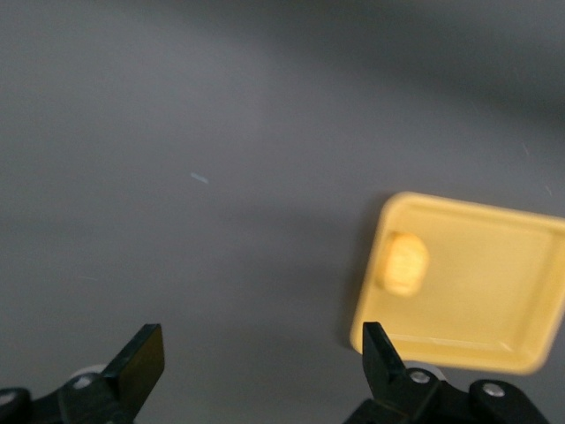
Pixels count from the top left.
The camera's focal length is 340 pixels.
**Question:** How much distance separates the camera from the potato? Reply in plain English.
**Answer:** Around 49 cm.

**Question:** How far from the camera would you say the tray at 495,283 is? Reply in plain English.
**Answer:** Somewhere near 55 cm.

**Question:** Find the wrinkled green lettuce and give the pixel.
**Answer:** I'd need a view that shows the wrinkled green lettuce, and this one doesn't.

